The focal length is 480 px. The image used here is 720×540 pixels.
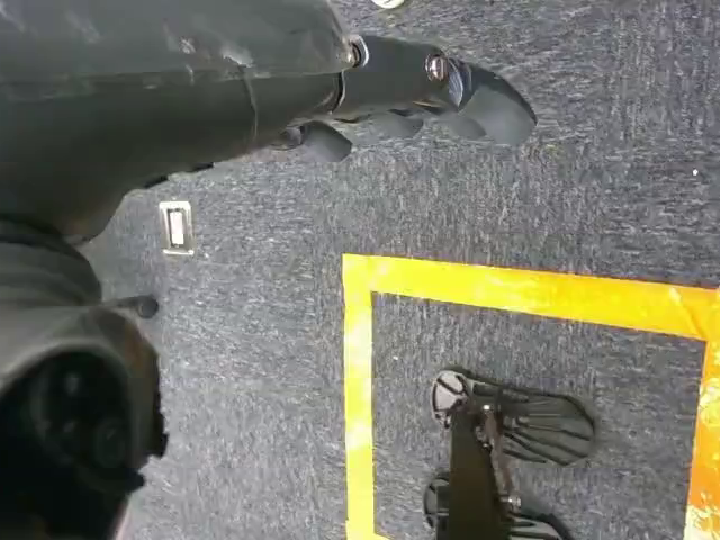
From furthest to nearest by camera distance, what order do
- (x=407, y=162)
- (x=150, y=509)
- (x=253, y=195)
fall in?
(x=150, y=509) > (x=253, y=195) > (x=407, y=162)

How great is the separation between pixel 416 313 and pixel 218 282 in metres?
0.439

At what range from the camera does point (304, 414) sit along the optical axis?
2.880 feet

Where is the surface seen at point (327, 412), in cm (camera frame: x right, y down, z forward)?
(-5.3, 24.6, 84.3)

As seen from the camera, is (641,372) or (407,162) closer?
(641,372)

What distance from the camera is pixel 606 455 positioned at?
21.90 inches

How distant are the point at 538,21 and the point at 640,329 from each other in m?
0.378

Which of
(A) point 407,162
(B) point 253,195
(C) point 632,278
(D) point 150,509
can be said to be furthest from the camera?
(D) point 150,509

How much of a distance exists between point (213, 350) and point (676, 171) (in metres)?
0.861

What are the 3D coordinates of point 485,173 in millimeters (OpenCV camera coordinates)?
(163, -125, 611)

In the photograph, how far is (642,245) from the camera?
50.7 cm

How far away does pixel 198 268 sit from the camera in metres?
0.990

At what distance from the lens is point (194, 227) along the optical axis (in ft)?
3.216

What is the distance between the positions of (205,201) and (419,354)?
0.514 meters

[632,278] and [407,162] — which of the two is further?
[407,162]

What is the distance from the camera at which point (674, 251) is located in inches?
19.22

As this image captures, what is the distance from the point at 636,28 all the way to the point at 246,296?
732 millimetres

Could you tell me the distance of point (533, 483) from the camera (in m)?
0.619

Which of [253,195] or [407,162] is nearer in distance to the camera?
[407,162]

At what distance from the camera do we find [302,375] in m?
0.865

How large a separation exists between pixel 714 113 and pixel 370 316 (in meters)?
0.514

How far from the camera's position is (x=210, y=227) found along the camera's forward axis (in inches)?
37.41

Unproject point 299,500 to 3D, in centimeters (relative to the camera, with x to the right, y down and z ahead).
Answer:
(-11.1, 43.5, 92.2)
